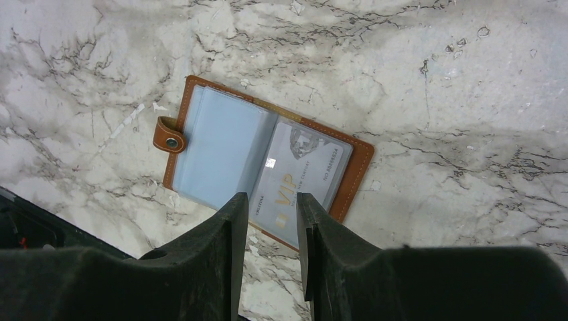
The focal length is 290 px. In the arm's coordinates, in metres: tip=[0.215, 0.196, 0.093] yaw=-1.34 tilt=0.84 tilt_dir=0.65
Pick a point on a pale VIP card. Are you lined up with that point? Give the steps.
Pale VIP card: pixel (301, 170)
Going straight down, the gripper lands at: (315, 175)
Error right in the picture ≈ -0.011 m
Error up in the picture ≈ 0.003 m
Picture right, in the arm's axes = (cos(yaw), sin(yaw)) = (cos(-1.34), sin(-1.34)) = (0.229, -0.973)
Picture up, in the arm's axes = (-sin(yaw), cos(yaw)) = (0.973, 0.229)
Move = error right · picture right + error up · picture up = -0.011 · (0.229, -0.973) + 0.003 · (0.973, 0.229) = (0.000, 0.011) m
New position = tip + move = (0.215, 0.196) + (0.000, 0.011) = (0.215, 0.207) m
Length of the move = √(0.000² + 0.011²) = 0.011 m
Lined up (within 0.02 m)? 0.011 < 0.02, so yes
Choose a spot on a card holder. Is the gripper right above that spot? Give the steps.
Card holder: pixel (221, 144)
Going straight down, the gripper lands at: (315, 175)
Error right in the picture ≈ -0.077 m
Error up in the picture ≈ 0.022 m
Picture right, in the arm's axes = (cos(yaw), sin(yaw)) = (cos(-1.34), sin(-1.34)) = (0.229, -0.973)
Picture up, in the arm's axes = (-sin(yaw), cos(yaw)) = (0.973, 0.229)
Move = error right · picture right + error up · picture up = -0.077 · (0.229, -0.973) + 0.022 · (0.973, 0.229) = (0.004, 0.080) m
New position = tip + move = (0.215, 0.196) + (0.004, 0.080) = (0.219, 0.276) m
Length of the move = √(0.004² + 0.080²) = 0.080 m
Lined up (within 0.02 m)? 0.080 ≥ 0.02, so no
